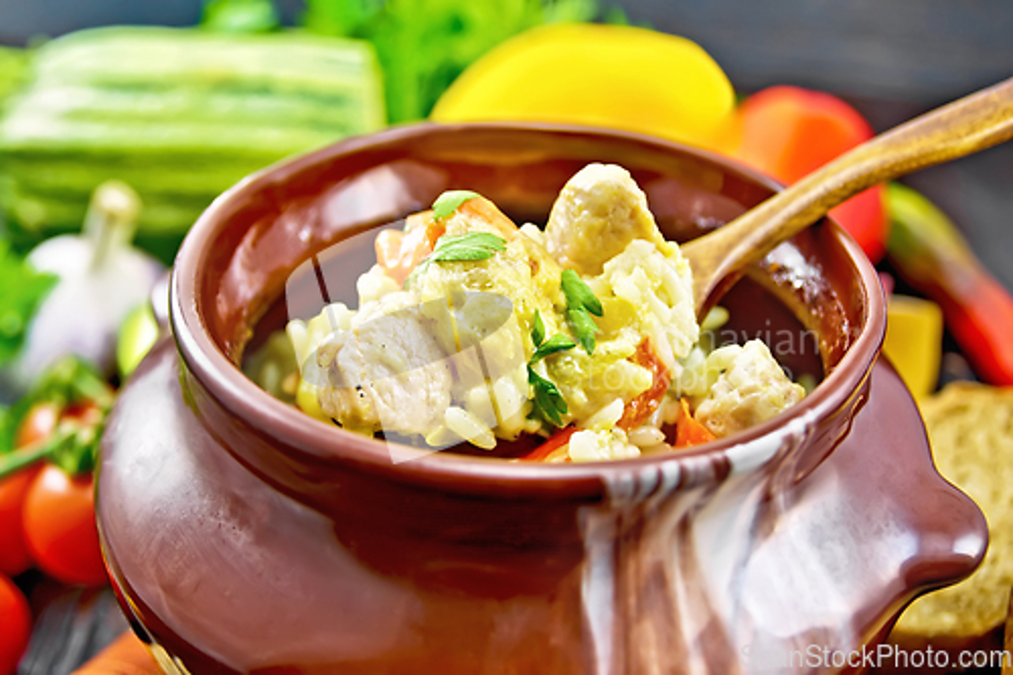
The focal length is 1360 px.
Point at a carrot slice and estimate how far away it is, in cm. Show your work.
Position in the image: (651, 394)
Opposite edges: (635, 428), (649, 339)
Size in the image = √((649 − 635)² + (428 − 339)²) = 90 px
Physical size ≈ 1.6 cm
Distance = focal length × physical size / size in the image = 1360 × 1.6 / 90 = 24.2 cm
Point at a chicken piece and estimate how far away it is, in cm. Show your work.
Position in the image: (385, 373)
Opposite edges: (323, 378), (450, 369)
Size in the image = √((450 − 323)² + (378 − 369)²) = 127 px
Physical size ≈ 2.2 cm
Distance = focal length × physical size / size in the image = 1360 × 2.2 / 127 = 23.6 cm
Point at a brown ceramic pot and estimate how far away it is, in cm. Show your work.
Position in the image: (511, 534)
Opposite edges: (104, 442), (979, 515)
Size in the image = √((979 − 104)² + (515 − 442)²) = 878 px
Physical size ≈ 13.9 cm
Distance = focal length × physical size / size in the image = 1360 × 13.9 / 878 = 21.5 cm
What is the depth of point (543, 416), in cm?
24.0
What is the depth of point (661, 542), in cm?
20.8
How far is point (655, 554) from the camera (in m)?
0.208
